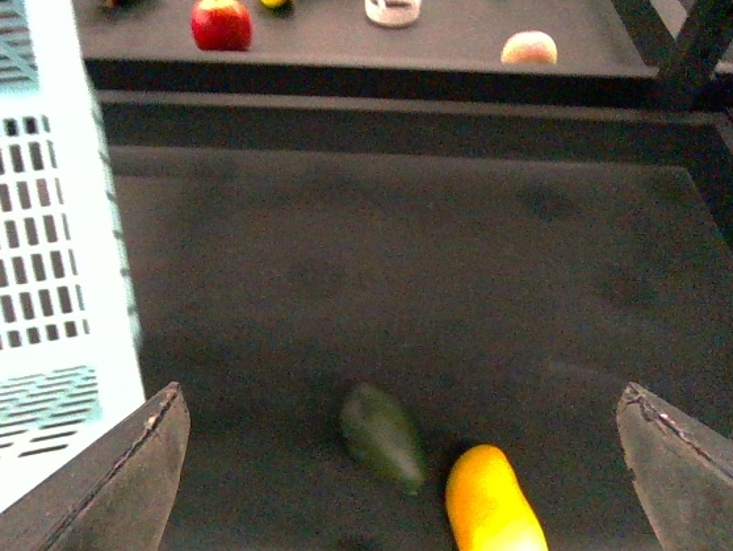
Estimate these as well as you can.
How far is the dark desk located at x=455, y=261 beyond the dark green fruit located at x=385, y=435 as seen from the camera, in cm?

16.2 centimeters

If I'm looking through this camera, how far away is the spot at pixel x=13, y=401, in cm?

33.8 centimeters

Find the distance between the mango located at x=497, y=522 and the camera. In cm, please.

37.7 centimeters

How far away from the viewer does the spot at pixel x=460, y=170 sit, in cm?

67.6 centimeters

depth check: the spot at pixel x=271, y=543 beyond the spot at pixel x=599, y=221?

No

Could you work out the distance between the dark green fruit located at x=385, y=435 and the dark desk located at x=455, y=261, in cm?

23.2 centimeters

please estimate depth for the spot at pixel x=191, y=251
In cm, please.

58.1 centimeters

